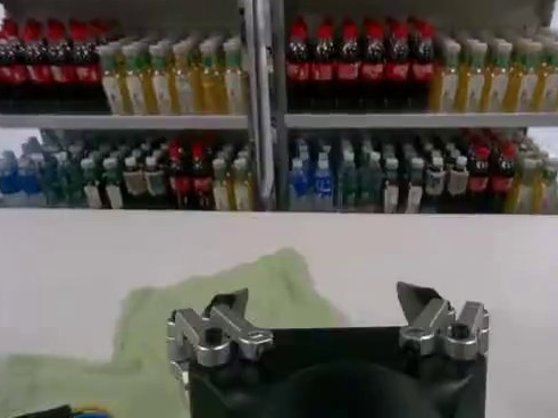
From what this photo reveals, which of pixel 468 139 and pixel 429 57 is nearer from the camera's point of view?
pixel 429 57

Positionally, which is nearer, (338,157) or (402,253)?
(402,253)

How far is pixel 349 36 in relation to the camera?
1041 mm

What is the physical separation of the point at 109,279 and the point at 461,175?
3.468ft

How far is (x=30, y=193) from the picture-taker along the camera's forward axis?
132.6cm

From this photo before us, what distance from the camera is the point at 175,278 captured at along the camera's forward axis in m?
0.374

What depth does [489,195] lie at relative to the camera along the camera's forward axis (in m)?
1.152

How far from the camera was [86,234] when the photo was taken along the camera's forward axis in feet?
1.499

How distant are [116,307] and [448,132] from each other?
4.095 feet

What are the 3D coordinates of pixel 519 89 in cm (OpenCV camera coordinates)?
(69.0, -34.4, 101.4)

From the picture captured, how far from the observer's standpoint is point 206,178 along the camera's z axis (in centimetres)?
124.5

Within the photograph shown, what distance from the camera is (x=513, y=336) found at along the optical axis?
0.924 ft

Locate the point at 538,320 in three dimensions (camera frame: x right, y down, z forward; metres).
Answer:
(0.219, 0.094, 0.294)

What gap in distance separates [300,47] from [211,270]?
859 mm

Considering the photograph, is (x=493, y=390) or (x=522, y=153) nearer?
(x=493, y=390)

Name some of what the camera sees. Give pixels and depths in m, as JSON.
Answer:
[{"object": "sleeve", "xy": [280, 284], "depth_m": 0.357}]

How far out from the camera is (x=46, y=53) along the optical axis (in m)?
1.144

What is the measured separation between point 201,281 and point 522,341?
28.4 cm
